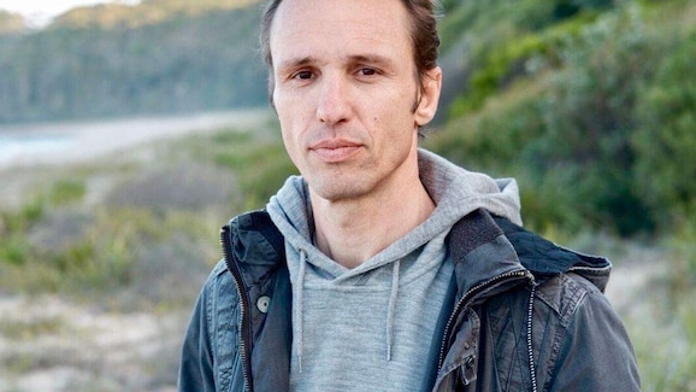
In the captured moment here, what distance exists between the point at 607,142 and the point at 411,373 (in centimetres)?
870

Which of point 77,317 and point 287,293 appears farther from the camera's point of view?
point 77,317

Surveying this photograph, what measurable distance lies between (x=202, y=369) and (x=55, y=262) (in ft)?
27.7

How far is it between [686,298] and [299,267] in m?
5.30

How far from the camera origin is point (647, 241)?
924cm

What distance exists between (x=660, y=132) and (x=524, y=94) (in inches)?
138

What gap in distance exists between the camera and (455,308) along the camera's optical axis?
169 centimetres

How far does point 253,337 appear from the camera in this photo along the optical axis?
6.35 ft

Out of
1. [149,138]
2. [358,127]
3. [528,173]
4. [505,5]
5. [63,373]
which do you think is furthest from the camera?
[149,138]

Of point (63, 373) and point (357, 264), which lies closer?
point (357, 264)

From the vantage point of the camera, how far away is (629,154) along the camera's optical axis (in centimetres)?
997

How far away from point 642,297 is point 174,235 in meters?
5.77

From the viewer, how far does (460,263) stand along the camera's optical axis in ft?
5.81

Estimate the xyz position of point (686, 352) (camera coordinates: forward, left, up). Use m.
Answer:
(5.14, -2.09, -0.96)

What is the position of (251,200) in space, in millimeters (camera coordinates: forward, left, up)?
(11471, 1349, -67)

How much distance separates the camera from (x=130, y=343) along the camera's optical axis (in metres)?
7.68

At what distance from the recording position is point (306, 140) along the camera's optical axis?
1950mm

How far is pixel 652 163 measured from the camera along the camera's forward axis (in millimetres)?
8852

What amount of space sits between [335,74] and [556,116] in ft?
29.7

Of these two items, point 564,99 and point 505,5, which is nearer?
point 564,99

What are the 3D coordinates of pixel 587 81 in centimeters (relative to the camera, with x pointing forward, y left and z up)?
(1028, -296, 142)

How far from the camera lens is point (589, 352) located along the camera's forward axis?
1.62 metres

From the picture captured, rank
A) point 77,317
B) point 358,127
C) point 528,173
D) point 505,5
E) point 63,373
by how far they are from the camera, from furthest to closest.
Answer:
point 505,5 > point 528,173 > point 77,317 > point 63,373 > point 358,127
